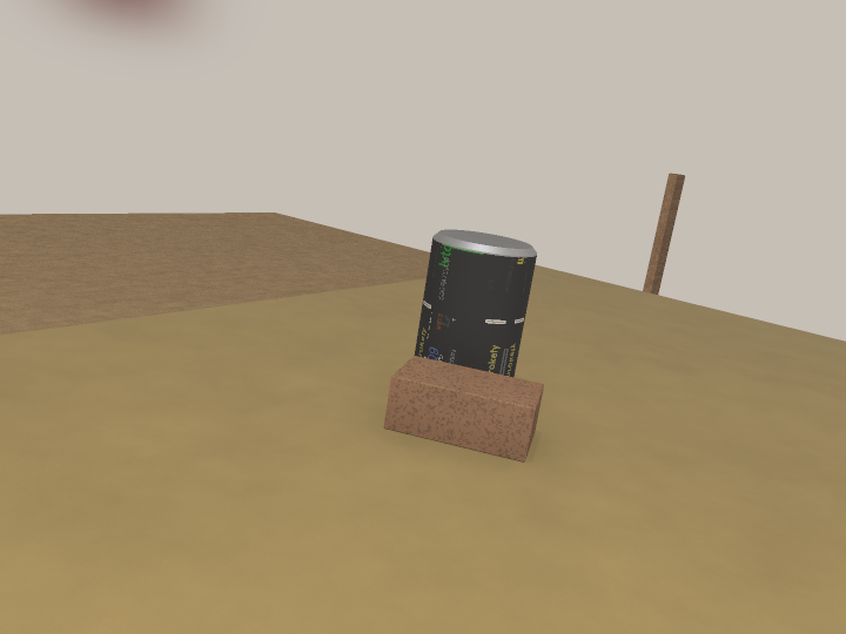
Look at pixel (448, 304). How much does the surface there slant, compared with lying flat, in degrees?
90
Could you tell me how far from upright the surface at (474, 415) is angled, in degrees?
0
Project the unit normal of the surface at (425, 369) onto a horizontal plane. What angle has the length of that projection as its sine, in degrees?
0
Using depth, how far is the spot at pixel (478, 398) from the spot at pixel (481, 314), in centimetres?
8.6
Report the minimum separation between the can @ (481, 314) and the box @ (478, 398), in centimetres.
2.5
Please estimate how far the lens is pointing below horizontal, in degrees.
14
